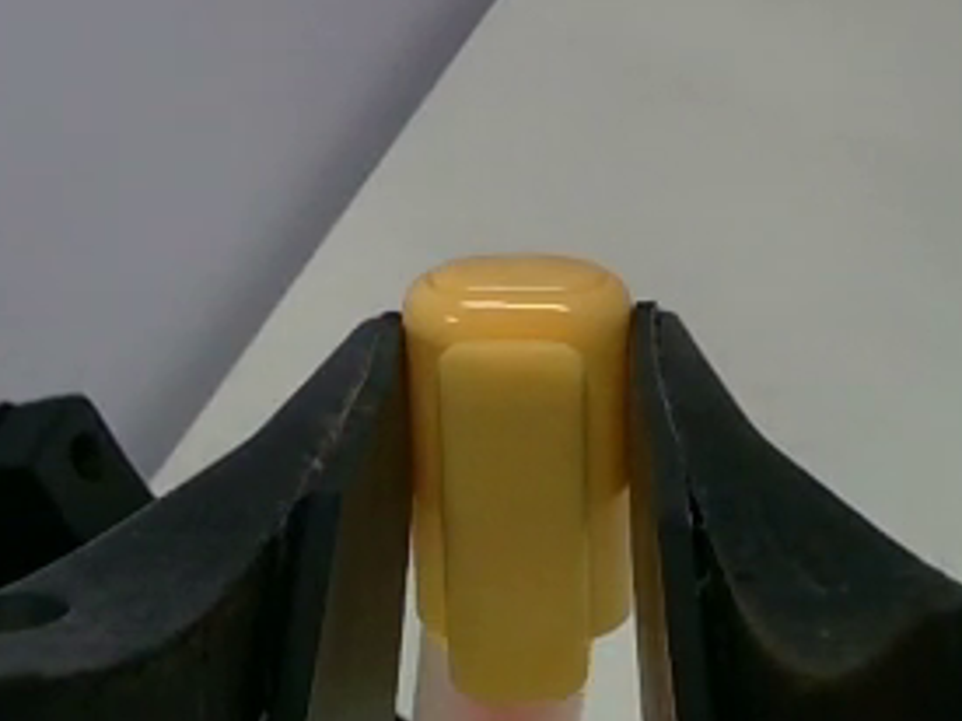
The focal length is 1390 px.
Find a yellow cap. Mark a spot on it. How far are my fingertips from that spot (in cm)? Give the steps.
Where the fingertips would meet: at (525, 350), depth ≈ 14.9 cm
Yellow cap: at (515, 337), depth ≈ 13.1 cm
Ahead = object depth − fingertip depth = 13.1 − 14.9 = -1.8 cm
Right of the fingertips ≈ 0.0 cm
Down from the fingertips ≈ -0.3 cm
Total distance = √(ahead² + right² + down²) = √((-1.8)² + 0.0² + (-0.3)²) = 1.8 cm
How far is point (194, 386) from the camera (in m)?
0.67
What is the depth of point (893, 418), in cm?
47.5
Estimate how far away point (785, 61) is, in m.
0.58
